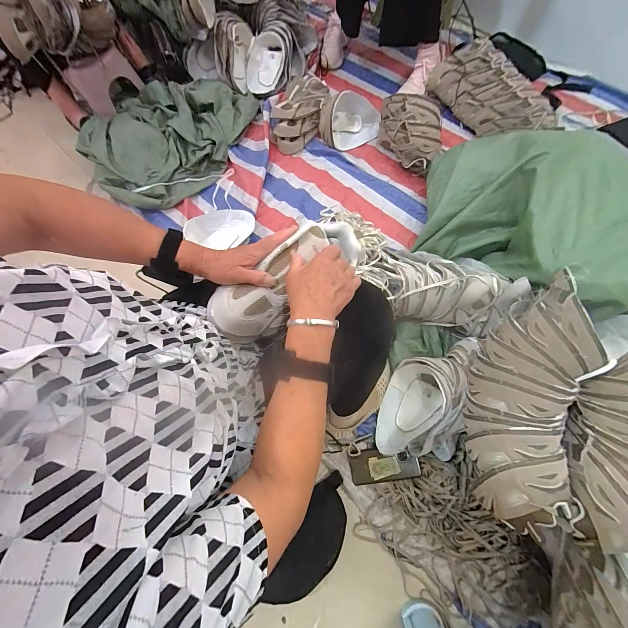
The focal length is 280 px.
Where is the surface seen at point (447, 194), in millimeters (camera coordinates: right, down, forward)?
(393, -350, 812)

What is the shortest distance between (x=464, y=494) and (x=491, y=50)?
4.771 feet

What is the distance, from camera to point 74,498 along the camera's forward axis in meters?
0.142

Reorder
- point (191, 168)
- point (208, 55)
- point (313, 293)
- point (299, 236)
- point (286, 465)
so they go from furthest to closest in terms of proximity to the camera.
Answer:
point (208, 55)
point (191, 168)
point (299, 236)
point (313, 293)
point (286, 465)

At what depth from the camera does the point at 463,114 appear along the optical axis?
106.2 centimetres

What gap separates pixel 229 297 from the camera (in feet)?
1.365

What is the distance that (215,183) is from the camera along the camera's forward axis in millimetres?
1021

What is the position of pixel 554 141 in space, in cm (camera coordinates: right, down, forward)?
(58.2, -41.7, 66.7)

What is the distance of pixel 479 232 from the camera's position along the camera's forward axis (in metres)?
0.794

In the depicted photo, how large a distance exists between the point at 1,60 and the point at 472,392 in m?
2.178

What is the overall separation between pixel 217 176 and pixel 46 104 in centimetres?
96.7

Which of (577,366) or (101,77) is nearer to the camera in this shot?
(577,366)

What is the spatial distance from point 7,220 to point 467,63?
1.395m

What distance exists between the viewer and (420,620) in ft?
1.955

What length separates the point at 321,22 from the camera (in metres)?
1.264

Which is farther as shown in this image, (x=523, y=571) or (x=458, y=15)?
(x=458, y=15)

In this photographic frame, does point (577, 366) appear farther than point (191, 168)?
No

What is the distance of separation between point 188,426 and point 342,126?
125.0cm

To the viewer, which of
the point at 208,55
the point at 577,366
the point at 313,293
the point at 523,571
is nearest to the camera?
the point at 313,293

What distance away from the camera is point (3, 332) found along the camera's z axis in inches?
6.45

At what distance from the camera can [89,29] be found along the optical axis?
89.5 cm

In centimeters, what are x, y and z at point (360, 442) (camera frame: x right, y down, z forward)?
(12.5, 34.1, 73.2)

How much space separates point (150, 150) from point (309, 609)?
143.0 centimetres
